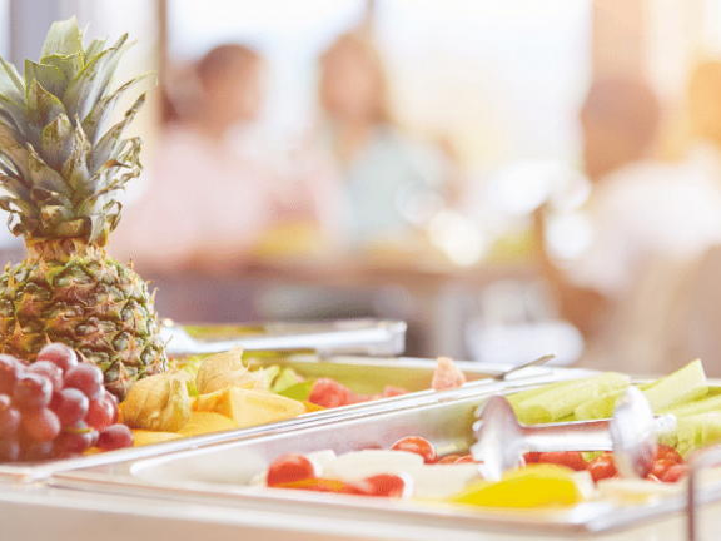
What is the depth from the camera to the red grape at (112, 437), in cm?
145.7
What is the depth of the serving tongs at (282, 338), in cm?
199.0
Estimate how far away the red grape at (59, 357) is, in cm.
144.4
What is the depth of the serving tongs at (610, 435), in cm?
144.0
